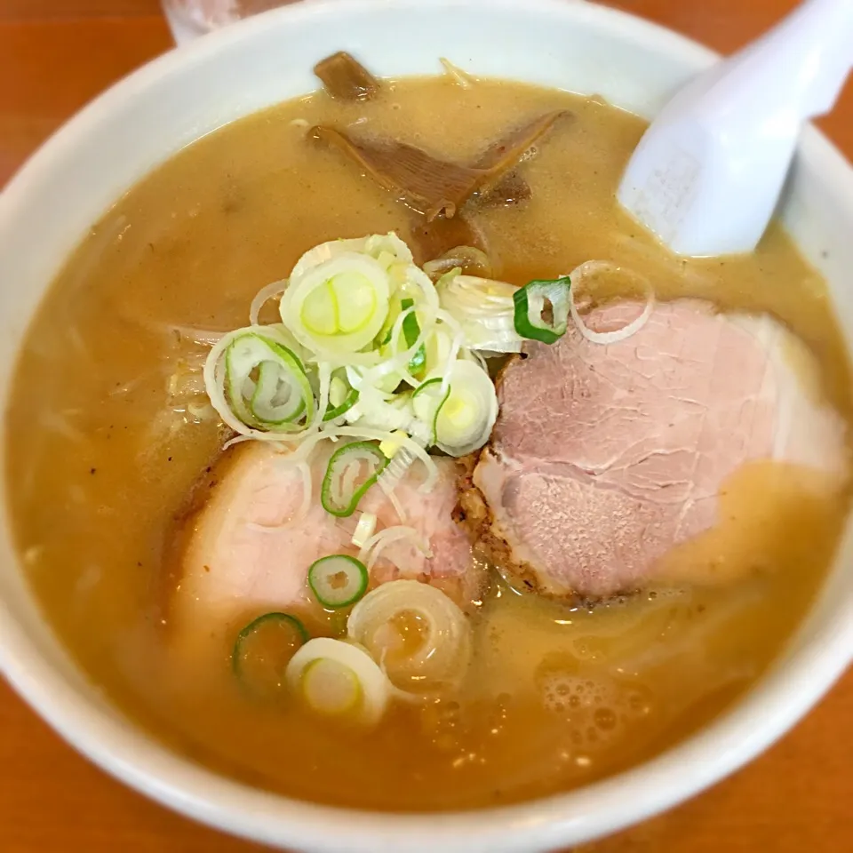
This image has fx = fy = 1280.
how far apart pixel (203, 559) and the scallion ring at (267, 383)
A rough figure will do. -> 4 cm.
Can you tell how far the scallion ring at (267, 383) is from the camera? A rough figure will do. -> 29 cm.
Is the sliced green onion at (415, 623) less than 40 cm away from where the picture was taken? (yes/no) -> Yes.
